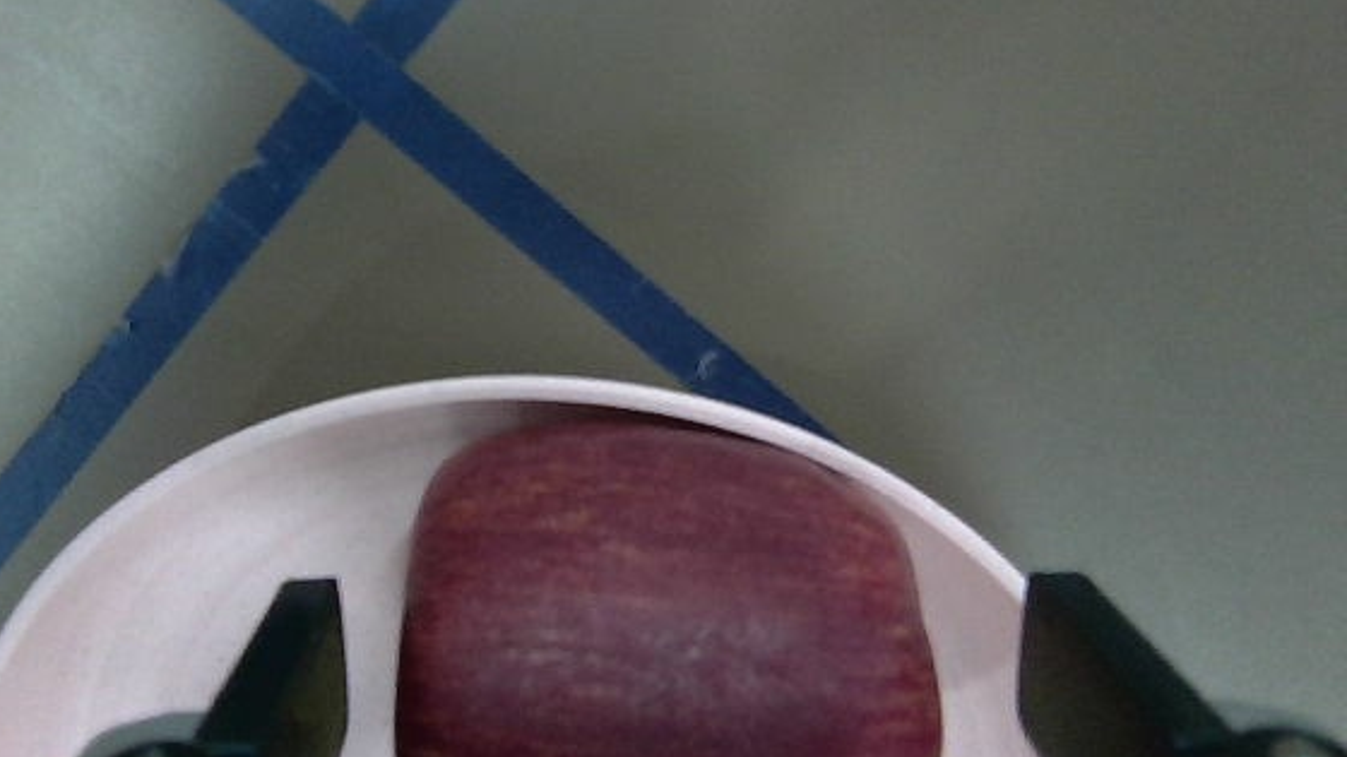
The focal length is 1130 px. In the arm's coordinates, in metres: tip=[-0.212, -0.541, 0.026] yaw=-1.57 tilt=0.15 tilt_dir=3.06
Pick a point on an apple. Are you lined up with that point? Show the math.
Apple: pixel (674, 676)
Where the gripper would land: (677, 609)
Gap right in the picture ≈ -0.001 m
Gap up in the picture ≈ 0.015 m, ignoring height (the point only appears below the landing spot because of the viewpoint)
Picture right, in the arm's axes = (cos(yaw), sin(yaw)) = (cos(-1.57), sin(-1.57)) = (0.001, -1.000)
Picture up, in the arm's axes = (-sin(yaw), cos(yaw)) = (1.000, 0.001)
Move = gap right × picture right + gap up × picture up = -0.001 × (0.001, -1.000) + 0.015 × (1.000, 0.001) = (0.015, 0.001) m
New position = tip + move = (-0.212, -0.541) + (0.015, 0.001) = (-0.197, -0.540) m
Distance to move = √(0.015² + 0.001²) = 0.015 m
Lined up (within 0.02 m)? 0.015 < 0.02, so yes
